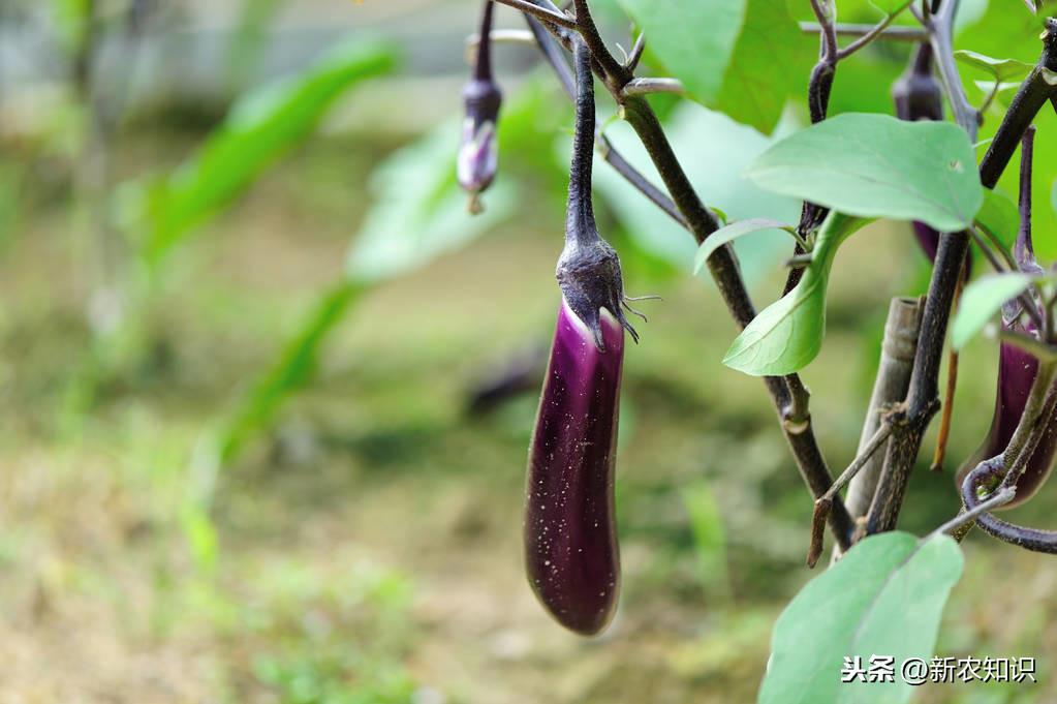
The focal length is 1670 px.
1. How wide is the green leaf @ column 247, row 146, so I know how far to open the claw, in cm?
Roughly 5.1 cm.
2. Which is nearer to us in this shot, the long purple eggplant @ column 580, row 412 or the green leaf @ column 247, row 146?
The long purple eggplant is nearer the lens.
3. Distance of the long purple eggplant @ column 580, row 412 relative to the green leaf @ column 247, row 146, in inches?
~28.2 in
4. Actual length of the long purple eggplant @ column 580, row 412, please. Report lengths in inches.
9.3 in end to end.
